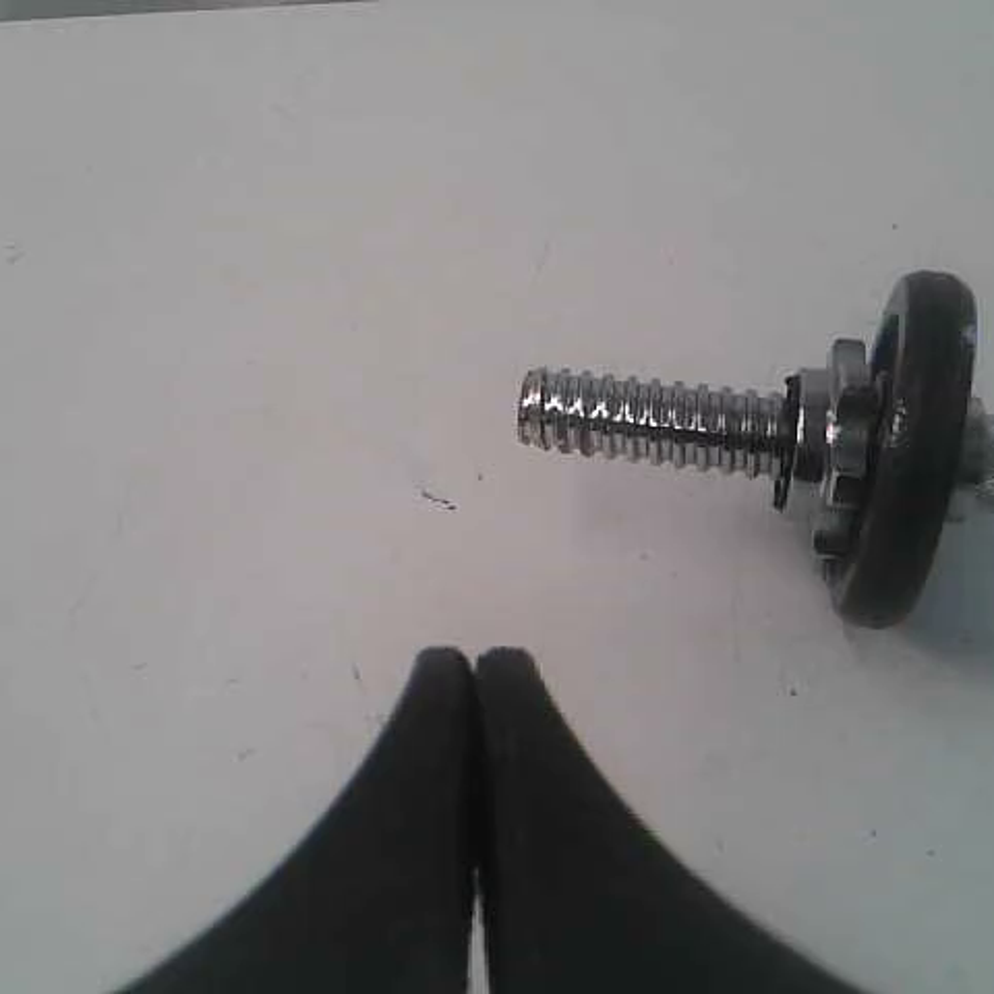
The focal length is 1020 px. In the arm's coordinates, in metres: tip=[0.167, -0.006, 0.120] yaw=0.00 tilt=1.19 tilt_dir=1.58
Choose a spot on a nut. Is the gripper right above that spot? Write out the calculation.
Nut: pixel (833, 423)
Going straight down, the gripper lands: below the picture
Offset right in the picture ≈ 0.083 m
Offset up in the picture ≈ 0.108 m
Picture right, in the arm's axes = (cos(yaw), sin(yaw)) = (cos(0.00), sin(0.00)) = (1.000, 0.000)
Picture up, in the arm's axes = (-sin(yaw), cos(yaw)) = (0.000, 1.000)
Move = offset right × picture right + offset up × picture up = 0.083 × (1.000, 0.000) + 0.108 × (0.000, 1.000) = (0.083, 0.108) m
Target = tip + move = (0.167, -0.006) + (0.083, 0.108) = (0.250, 0.102) m
Distance to move = √(0.083² + 0.108²) = 0.136 m
Lined up (within 0.02 m)? 0.136 ≥ 0.02, so no
